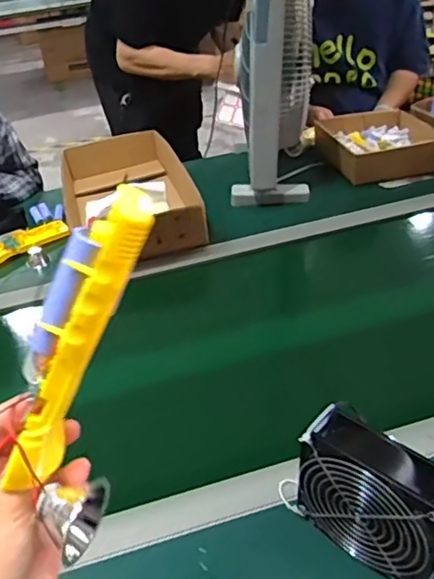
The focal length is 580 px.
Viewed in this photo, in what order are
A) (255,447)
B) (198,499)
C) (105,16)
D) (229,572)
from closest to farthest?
(229,572) < (198,499) < (255,447) < (105,16)

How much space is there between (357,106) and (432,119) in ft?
1.590

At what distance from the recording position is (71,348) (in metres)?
0.269

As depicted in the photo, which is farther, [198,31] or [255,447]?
[198,31]

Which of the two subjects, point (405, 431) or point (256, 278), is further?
point (256, 278)

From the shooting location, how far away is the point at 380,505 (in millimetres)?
483

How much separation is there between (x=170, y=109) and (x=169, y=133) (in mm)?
73

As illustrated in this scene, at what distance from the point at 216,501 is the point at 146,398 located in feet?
0.922

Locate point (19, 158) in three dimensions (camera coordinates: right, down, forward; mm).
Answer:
(-426, -283, 1195)

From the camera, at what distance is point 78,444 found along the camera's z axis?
2.785 ft

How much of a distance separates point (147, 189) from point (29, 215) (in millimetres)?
328

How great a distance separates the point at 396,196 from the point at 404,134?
17.8 centimetres

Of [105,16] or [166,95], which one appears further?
[166,95]

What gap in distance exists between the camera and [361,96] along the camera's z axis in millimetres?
1649

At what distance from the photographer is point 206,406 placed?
2.720ft

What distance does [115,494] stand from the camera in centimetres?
84.0

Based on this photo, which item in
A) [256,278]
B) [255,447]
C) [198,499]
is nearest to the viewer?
[198,499]

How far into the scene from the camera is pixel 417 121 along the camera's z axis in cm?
122.4

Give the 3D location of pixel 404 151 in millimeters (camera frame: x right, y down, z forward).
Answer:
(352, -264, 1116)

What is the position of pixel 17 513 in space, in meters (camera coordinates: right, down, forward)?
(-0.104, 0.115, 0.297)

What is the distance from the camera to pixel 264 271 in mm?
1179

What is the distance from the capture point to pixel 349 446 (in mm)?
504

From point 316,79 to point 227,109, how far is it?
343 millimetres
